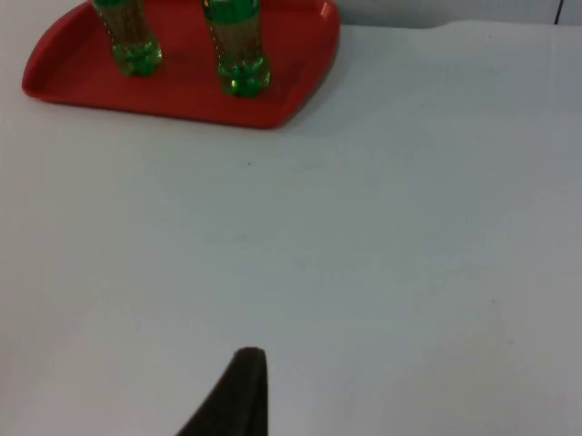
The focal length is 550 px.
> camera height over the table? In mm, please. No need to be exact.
391
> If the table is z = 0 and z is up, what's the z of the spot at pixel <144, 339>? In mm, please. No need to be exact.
0
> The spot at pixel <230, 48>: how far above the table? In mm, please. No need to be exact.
63
